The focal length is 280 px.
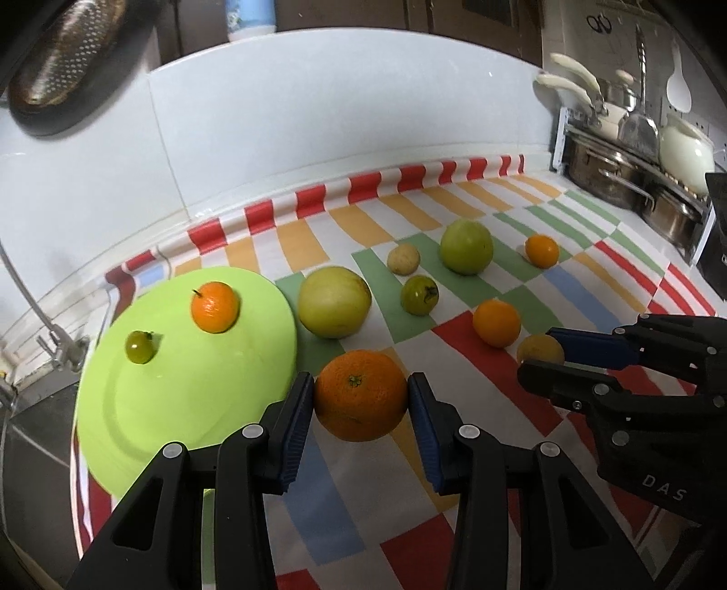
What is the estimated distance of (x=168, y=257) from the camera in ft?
0.943

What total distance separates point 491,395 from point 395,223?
0.733ft

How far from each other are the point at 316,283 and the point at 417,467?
0.127 m

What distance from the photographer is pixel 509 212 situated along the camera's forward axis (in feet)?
1.071

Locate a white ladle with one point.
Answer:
(677, 86)

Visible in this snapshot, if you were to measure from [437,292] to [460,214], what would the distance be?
6.96 inches

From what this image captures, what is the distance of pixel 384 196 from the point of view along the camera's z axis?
0.370 meters

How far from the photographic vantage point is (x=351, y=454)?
141 mm

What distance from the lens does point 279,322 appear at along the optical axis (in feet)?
0.631

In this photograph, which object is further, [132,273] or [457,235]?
[132,273]

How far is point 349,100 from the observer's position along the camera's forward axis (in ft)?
0.922

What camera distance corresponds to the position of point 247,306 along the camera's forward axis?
0.704 feet

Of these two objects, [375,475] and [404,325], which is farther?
[404,325]

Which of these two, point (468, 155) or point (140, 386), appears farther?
point (468, 155)

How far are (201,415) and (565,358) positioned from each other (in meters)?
0.231

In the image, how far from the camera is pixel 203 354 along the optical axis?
0.635ft

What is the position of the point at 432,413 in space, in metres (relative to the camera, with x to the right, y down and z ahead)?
(0.025, 0.036, 0.090)

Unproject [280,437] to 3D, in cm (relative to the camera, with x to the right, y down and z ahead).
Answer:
(-2.5, 4.0, 7.7)
